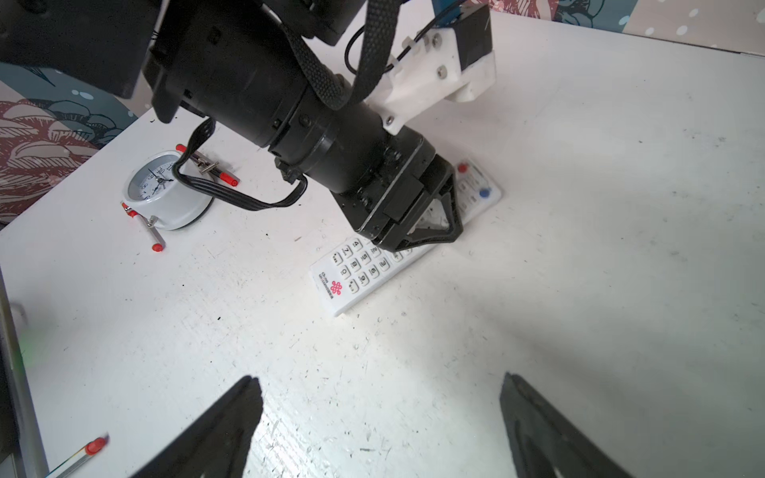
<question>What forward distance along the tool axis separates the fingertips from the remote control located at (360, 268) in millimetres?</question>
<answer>The fingertips would come level with the remote control located at (360, 268) after a forward move of 149 millimeters.</answer>
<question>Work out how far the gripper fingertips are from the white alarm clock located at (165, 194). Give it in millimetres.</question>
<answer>The distance from the fingertips to the white alarm clock located at (165, 194) is 324 millimeters.</answer>
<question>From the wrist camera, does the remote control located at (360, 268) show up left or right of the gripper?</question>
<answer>Compared with the jaws, the remote control located at (360, 268) is off to the left.</answer>
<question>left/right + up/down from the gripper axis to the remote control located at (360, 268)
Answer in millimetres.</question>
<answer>The alignment correction needed for the remote control located at (360, 268) in the tool frame is 17 millimeters left and 52 millimeters down.</answer>
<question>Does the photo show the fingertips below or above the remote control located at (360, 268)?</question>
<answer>The fingertips appear below the remote control located at (360, 268) in the photo.</answer>
